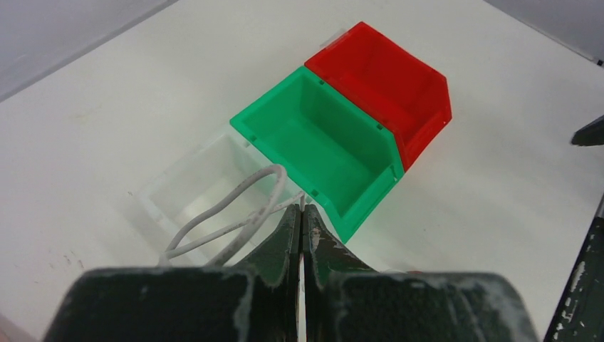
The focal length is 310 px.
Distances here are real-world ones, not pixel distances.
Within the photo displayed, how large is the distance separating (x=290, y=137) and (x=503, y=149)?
0.31m

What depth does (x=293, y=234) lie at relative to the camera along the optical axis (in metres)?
0.10

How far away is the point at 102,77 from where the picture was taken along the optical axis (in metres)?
0.44

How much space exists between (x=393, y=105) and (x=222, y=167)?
0.870 ft

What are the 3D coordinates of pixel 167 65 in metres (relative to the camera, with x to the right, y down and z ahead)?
(-0.209, -0.159, 0.458)

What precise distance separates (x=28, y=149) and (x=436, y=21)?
65.7 cm

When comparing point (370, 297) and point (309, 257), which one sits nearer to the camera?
point (370, 297)

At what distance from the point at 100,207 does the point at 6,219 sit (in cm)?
9.7

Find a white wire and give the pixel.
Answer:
[235,214]

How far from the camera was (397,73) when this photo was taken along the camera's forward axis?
0.43 meters

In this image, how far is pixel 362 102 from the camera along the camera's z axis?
36.4 centimetres

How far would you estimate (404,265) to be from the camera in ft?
1.20

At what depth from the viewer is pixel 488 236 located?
0.39 meters

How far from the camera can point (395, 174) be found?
1.220ft

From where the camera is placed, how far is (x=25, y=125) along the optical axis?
0.40 metres

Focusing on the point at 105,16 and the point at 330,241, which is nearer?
the point at 330,241

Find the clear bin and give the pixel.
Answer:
[178, 178]

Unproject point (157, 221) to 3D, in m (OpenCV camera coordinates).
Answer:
(-0.140, 0.046, 0.288)
